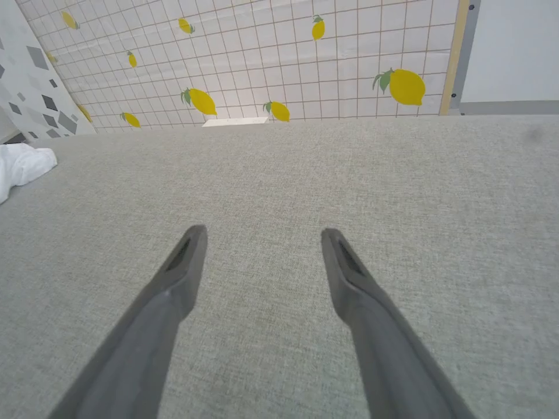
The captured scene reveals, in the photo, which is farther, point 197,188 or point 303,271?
point 197,188

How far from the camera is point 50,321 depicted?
0.160m

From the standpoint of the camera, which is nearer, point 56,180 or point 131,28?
point 56,180

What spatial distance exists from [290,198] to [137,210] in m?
0.129

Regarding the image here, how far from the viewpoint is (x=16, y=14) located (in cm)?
85.3

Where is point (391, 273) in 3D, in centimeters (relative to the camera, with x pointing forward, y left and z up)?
(15.6, -5.8, -3.4)

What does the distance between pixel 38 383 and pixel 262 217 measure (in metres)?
0.156

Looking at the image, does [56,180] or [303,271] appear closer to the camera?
[303,271]

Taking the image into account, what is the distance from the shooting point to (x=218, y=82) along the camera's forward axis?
2.788 ft

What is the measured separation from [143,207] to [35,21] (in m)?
1.139

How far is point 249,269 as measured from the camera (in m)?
0.169

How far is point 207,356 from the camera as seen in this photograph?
0.441 ft

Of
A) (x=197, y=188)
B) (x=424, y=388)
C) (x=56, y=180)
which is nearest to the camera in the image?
(x=424, y=388)

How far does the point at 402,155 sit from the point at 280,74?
642mm

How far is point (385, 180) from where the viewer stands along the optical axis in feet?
0.711

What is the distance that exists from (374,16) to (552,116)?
0.510 metres

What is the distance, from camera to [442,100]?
71.8 centimetres

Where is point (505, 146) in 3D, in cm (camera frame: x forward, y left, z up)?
(23.4, -17.5, 4.9)

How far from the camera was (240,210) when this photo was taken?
0.210 metres

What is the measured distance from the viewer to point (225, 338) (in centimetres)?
14.0

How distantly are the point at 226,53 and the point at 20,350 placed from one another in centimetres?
81.9

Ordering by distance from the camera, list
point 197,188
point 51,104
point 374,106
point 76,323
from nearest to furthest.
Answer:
1. point 76,323
2. point 197,188
3. point 374,106
4. point 51,104

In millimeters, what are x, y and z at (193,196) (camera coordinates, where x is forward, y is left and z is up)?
(234, 72, 11)
